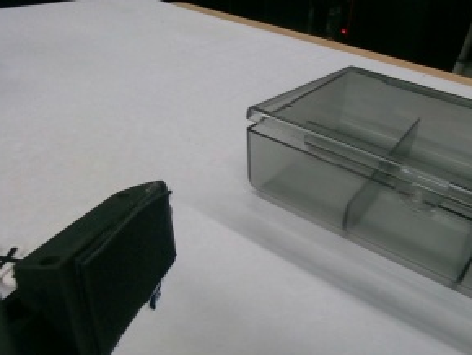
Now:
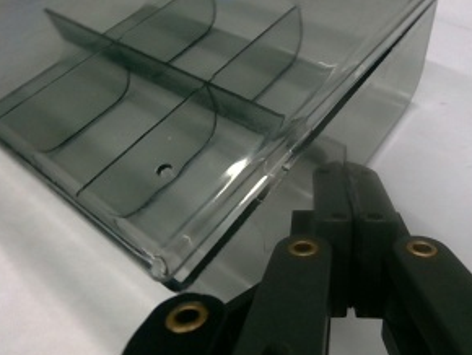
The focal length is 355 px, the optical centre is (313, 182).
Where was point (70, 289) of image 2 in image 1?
[193, 242]
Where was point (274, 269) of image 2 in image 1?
on the gripper
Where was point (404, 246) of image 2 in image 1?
on the gripper
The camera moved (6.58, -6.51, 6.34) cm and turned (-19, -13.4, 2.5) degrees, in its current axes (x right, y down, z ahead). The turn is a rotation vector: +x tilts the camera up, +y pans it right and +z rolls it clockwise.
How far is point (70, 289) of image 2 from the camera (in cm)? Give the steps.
Match in image 1: (193, 242)
Lens distortion: small
Without the rotation = (193, 242) rotated by (19, 13.4, -2.5) degrees = (281, 126)
Disparity in x = 281 - 70 = 211 px
Pixels from centre = 281 - 313 = -32 px
Depth = (focal length × move right - pixels from centre × move ahead) / disparity = (355 × 6.58 - (-32) × 6.34) / 211 = (2335.9 - (-202.88)) / 211 = 2538.78 / 211 = 12.0 cm
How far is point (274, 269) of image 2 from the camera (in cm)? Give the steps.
Match in image 1: it moves with the camera, so can't triangulate
Estimated depth ≈ 6.5 cm
